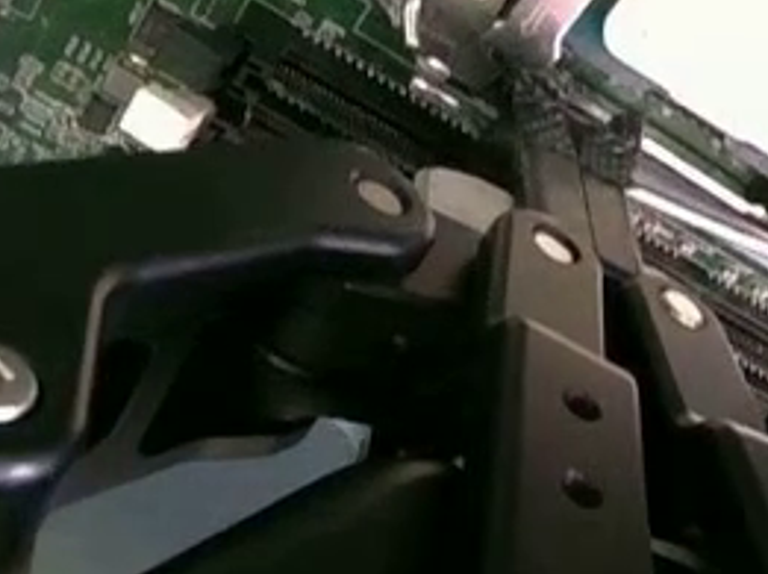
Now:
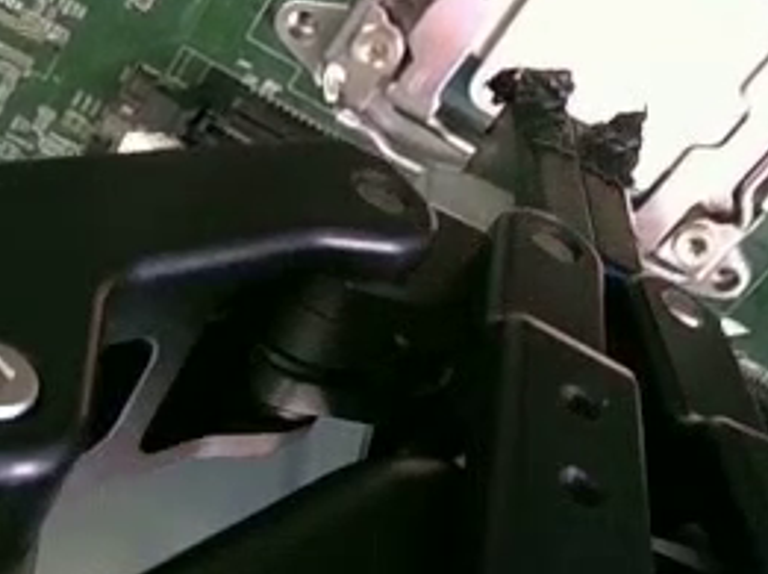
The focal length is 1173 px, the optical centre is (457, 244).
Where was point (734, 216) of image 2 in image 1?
out of view
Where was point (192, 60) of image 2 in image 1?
out of view
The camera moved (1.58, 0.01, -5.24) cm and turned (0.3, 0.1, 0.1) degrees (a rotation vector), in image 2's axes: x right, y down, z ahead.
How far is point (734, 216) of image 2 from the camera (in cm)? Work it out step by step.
Match in image 1: out of view, so can't triangulate
Depth: about 21.5 cm
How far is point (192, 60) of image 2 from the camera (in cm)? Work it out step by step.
Match in image 1: out of view, so can't triangulate
Depth: about 20.7 cm
